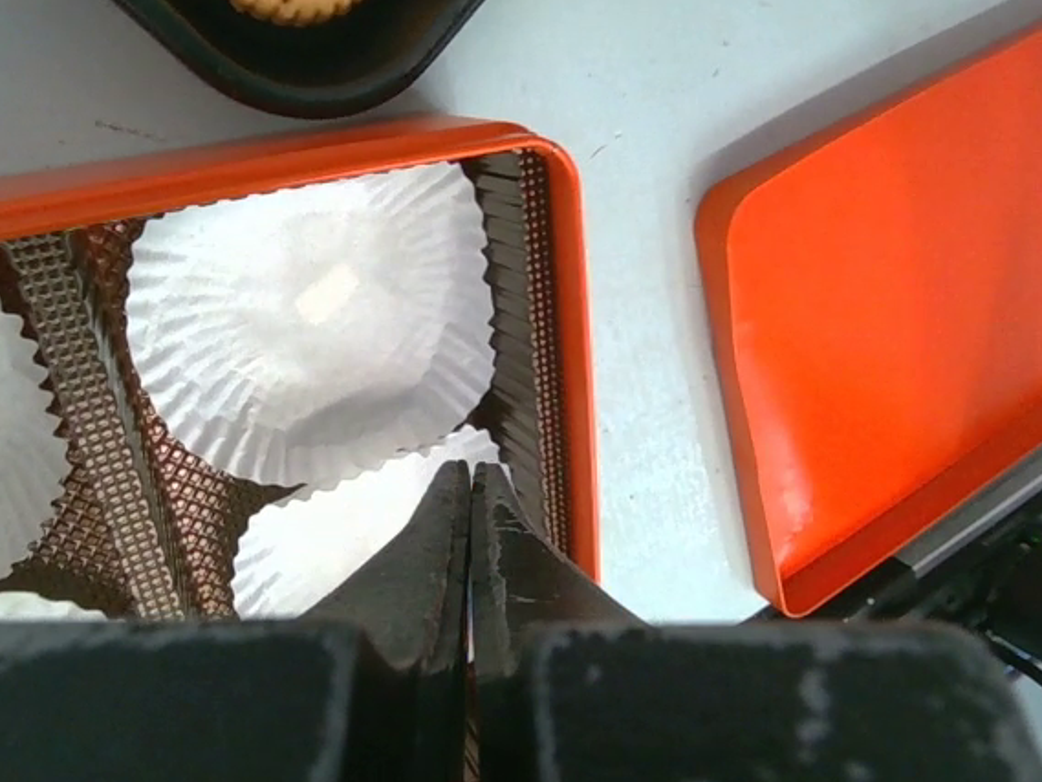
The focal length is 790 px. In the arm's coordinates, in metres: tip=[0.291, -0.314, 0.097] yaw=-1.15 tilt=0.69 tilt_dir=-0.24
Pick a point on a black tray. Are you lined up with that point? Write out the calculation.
Black tray: at (323, 70)
Going straight down, the gripper lands at: (339, 355)
Gap right in the picture ≈ -0.003 m
Gap up in the picture ≈ 0.074 m
Picture right, in the arm's axes = (cos(yaw), sin(yaw)) = (cos(-1.15), sin(-1.15)) = (0.408, -0.913)
Picture up, in the arm's axes = (-sin(yaw), cos(yaw)) = (0.913, 0.408)
Move = gap right · picture right + gap up · picture up = -0.003 · (0.408, -0.913) + 0.074 · (0.913, 0.408) = (0.066, 0.033) m
New position = tip + move = (0.291, -0.314) + (0.066, 0.033) = (0.357, -0.281) m
Distance to move = √(0.066² + 0.033²) = 0.074 m
Lined up (within 0.02 m)? 0.074 ≥ 0.02, so no
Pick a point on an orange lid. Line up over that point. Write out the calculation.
Orange lid: at (964, 257)
Going straight down, the gripper lands at: (339, 355)
Gap right in the picture ≈ 0.273 m
Gap up in the picture ≈ 0.004 m
Picture right, in the arm's axes = (cos(yaw), sin(yaw)) = (cos(-1.15), sin(-1.15)) = (0.408, -0.913)
Picture up, in the arm's axes = (-sin(yaw), cos(yaw)) = (0.913, 0.408)
Move = gap right · picture right + gap up · picture up = 0.273 · (0.408, -0.913) + 0.004 · (0.913, 0.408) = (0.115, -0.248) m
New position = tip + move = (0.291, -0.314) + (0.115, -0.248) = (0.406, -0.562) m
Distance to move = √(0.115² + (-0.248)²) = 0.273 m
Lined up before moving (within 0.02 m)? 0.273 ≥ 0.02, so no
